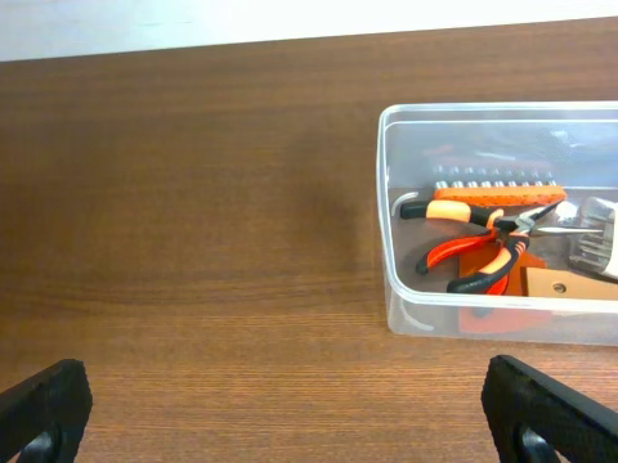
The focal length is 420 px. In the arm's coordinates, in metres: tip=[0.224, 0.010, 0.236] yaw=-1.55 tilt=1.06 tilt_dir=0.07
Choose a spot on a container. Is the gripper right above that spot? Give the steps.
Container: pixel (616, 148)
Where the gripper would land: below the picture
Error right in the picture ≈ 0.280 m
Error up in the picture ≈ 0.250 m
Picture right, in the arm's axes = (cos(yaw), sin(yaw)) = (cos(-1.55), sin(-1.55)) = (0.021, -1.000)
Picture up, in the arm's axes = (-sin(yaw), cos(yaw)) = (1.000, 0.021)
Move = error right × picture right + error up × picture up = 0.280 × (0.021, -1.000) + 0.250 × (1.000, 0.021) = (0.256, -0.275) m
Goal = tip + move = (0.224, 0.010) + (0.256, -0.275) = (0.480, -0.265) m
Length of the move = √(0.256² + (-0.275)²) = 0.376 m
Lined up (within 0.02 m)? 0.376 ≥ 0.02, so no
